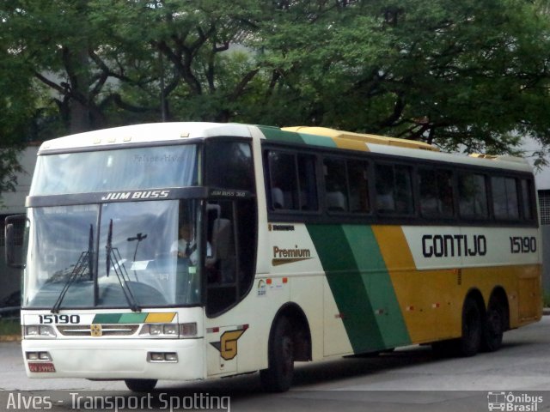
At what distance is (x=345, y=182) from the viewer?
1425 centimetres

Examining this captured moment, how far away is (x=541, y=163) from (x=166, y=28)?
11.6 m

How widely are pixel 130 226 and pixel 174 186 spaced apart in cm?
69

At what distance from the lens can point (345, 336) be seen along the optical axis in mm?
13859

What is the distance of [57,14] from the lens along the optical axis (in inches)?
814

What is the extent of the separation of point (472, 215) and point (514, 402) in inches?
277

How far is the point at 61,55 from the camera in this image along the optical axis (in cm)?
2130

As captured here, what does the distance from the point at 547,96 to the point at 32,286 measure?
1377cm

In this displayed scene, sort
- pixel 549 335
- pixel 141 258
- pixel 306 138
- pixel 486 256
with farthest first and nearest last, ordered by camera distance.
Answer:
1. pixel 549 335
2. pixel 486 256
3. pixel 306 138
4. pixel 141 258

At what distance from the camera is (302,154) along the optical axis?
1340 cm

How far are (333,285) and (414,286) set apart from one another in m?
2.43

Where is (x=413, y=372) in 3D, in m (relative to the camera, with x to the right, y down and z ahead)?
(2.09, 2.51, 14.93)

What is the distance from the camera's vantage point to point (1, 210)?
35281 millimetres

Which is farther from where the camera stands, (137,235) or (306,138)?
(306,138)

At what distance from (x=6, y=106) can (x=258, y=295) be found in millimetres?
11748

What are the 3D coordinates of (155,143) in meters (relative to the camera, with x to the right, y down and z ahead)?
(-1.41, -0.74, 11.70)

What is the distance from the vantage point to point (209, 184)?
11.5m

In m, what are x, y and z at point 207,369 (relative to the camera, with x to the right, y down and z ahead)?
(-0.75, 1.83, 11.04)

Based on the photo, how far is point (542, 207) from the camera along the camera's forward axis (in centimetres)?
3562

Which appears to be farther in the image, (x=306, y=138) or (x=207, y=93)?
(x=207, y=93)

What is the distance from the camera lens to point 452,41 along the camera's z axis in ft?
65.4

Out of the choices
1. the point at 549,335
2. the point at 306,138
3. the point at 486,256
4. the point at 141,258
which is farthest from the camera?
the point at 549,335

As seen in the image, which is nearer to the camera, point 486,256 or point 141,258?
point 141,258
